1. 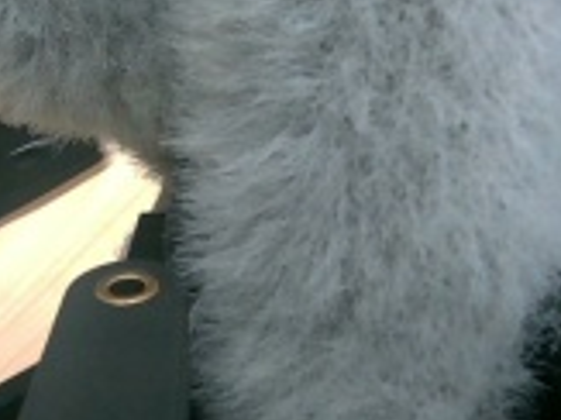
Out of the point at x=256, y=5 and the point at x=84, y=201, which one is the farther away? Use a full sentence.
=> Of the point at x=256, y=5 and the point at x=84, y=201, the more distant from the viewpoint is the point at x=84, y=201.
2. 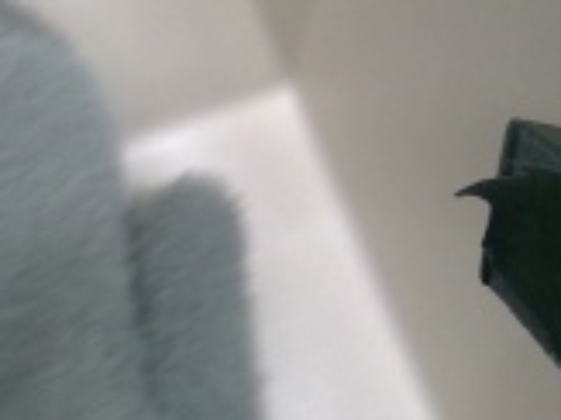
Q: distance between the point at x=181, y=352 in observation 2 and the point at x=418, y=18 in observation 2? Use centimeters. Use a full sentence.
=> The distance from the point at x=181, y=352 in observation 2 to the point at x=418, y=18 in observation 2 is 11.2 cm.
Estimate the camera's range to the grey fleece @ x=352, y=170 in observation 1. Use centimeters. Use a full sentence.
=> The grey fleece @ x=352, y=170 in observation 1 lies at roughly 7.3 cm from the camera.
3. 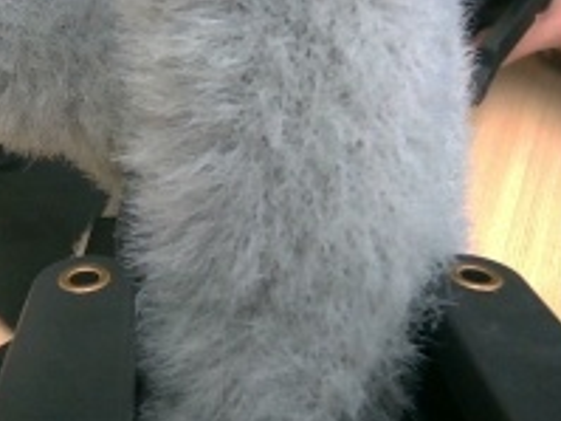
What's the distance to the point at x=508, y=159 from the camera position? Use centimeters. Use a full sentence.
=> Judging by eye, the point at x=508, y=159 is 36.0 cm from the camera.
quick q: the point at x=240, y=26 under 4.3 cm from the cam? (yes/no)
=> No.
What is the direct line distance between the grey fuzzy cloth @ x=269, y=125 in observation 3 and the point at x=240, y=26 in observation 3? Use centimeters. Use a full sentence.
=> The distance separating the grey fuzzy cloth @ x=269, y=125 in observation 3 and the point at x=240, y=26 in observation 3 is roughly 1.2 cm.
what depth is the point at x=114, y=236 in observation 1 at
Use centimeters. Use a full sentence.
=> The depth of the point at x=114, y=236 in observation 1 is 36.7 cm.
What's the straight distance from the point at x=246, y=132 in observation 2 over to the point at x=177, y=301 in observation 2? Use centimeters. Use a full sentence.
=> The real-world distance between the point at x=246, y=132 in observation 2 and the point at x=177, y=301 in observation 2 is approximately 6.0 cm.
